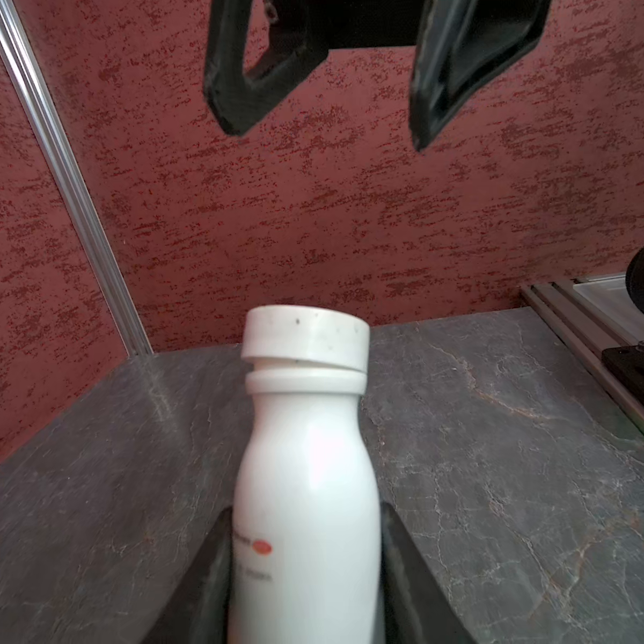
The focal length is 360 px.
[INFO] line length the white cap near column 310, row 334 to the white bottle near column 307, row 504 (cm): 3.2
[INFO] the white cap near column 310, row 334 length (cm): 2.9
